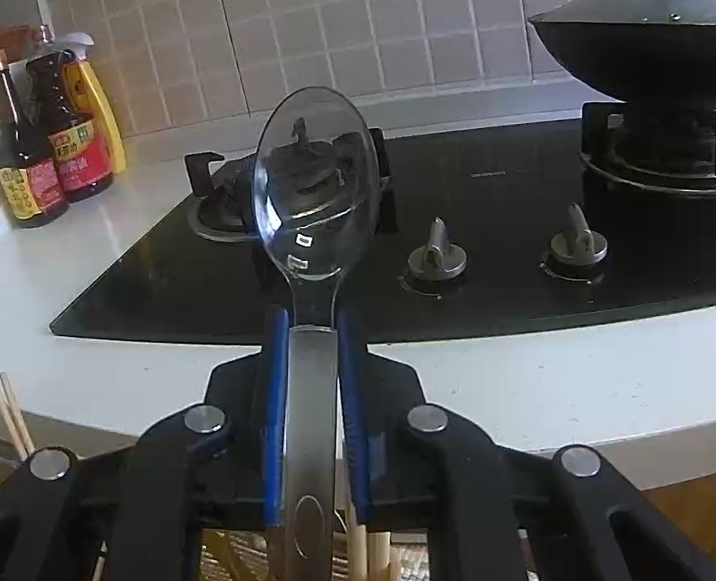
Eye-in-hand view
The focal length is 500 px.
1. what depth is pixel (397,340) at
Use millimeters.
303 millimeters.
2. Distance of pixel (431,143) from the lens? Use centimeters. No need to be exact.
61 centimeters.
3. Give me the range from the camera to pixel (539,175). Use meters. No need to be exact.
0.46 meters.
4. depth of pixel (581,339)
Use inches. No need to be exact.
11 inches.
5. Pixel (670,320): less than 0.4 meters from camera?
Yes.
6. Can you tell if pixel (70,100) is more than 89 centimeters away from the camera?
No.
